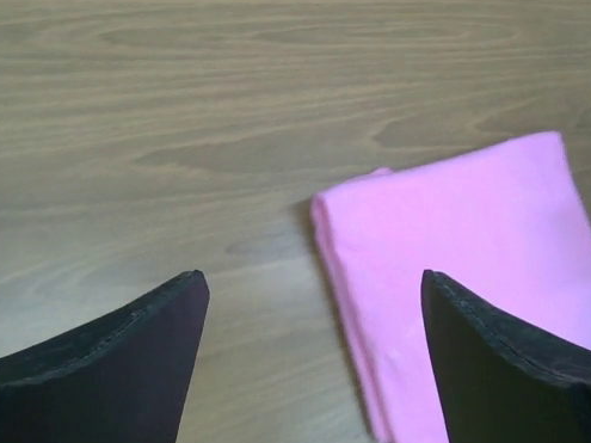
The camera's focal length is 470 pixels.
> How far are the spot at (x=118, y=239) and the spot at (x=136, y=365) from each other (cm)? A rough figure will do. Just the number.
23
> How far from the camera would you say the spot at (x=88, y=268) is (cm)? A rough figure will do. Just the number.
31
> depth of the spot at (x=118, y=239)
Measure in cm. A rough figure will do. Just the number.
32
